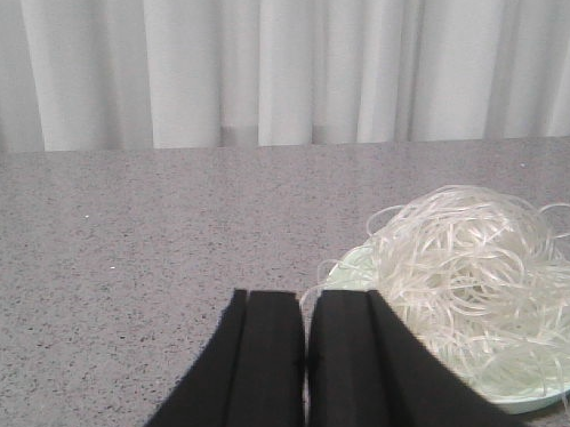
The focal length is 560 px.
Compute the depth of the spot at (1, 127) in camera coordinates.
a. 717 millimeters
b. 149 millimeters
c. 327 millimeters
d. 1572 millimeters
a. 717 millimeters
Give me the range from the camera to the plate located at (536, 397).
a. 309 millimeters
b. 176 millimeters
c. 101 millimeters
a. 309 millimeters
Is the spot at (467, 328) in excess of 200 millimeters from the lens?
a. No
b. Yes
b. Yes
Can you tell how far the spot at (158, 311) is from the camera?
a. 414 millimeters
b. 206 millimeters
a. 414 millimeters
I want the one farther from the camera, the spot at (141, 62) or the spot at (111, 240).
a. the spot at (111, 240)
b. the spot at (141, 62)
b. the spot at (141, 62)
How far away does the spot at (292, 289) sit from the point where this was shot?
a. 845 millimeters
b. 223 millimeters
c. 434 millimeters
c. 434 millimeters
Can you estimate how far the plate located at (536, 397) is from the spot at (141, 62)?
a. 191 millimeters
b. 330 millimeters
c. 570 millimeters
c. 570 millimeters
